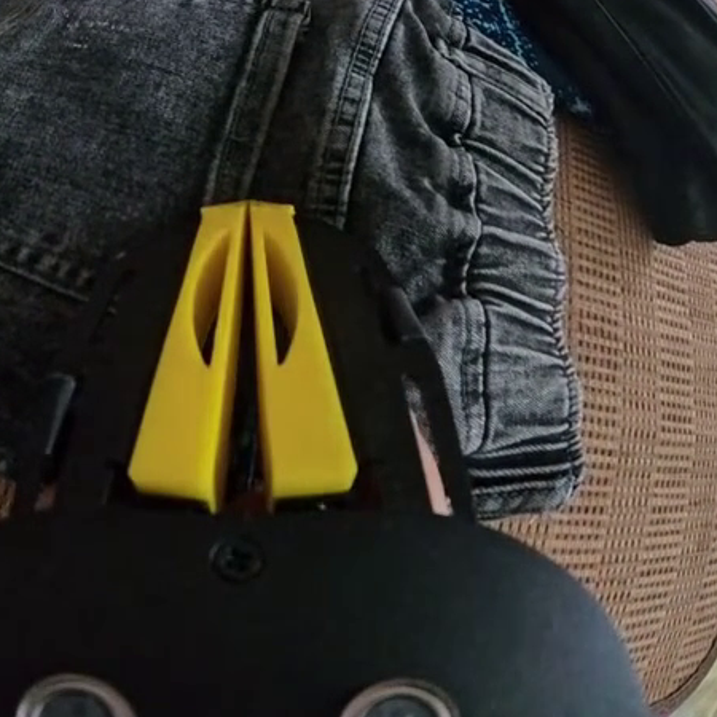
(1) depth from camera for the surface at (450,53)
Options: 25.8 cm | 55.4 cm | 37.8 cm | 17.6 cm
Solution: 25.8 cm
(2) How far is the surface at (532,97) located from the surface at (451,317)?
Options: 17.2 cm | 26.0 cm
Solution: 17.2 cm
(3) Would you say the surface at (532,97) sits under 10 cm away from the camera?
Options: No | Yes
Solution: No
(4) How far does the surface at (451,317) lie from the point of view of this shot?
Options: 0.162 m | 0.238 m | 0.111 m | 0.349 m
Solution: 0.238 m
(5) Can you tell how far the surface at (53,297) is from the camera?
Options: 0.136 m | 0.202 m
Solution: 0.202 m
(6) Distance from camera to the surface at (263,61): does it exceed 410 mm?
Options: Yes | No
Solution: No
